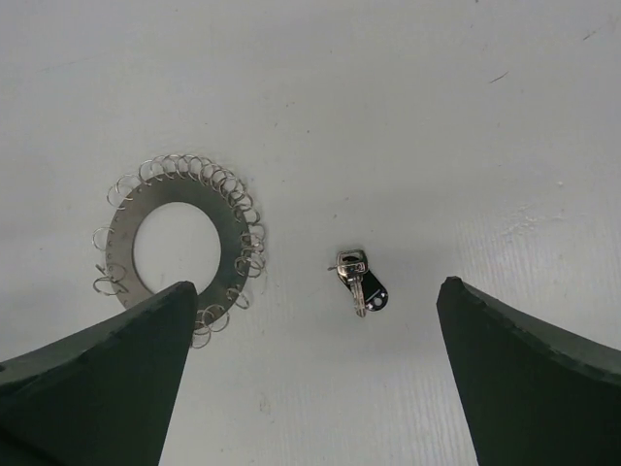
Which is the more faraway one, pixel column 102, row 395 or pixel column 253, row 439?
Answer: Pixel column 253, row 439 is further.
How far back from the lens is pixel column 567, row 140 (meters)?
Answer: That's 0.291 meters.
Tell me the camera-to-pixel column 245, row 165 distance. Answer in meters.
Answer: Around 0.361 meters.
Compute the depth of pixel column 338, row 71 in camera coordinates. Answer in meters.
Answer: 0.344 meters, roughly.
